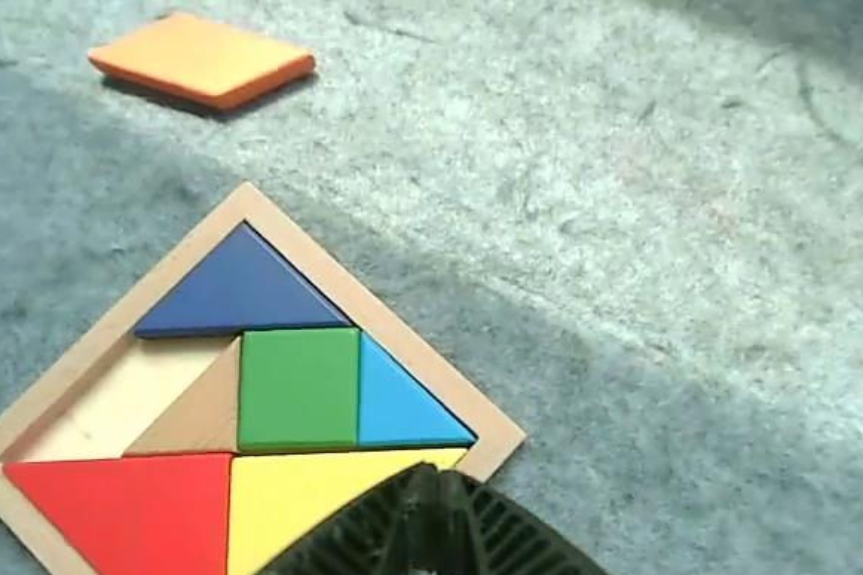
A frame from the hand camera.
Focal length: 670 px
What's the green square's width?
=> 3.5cm.
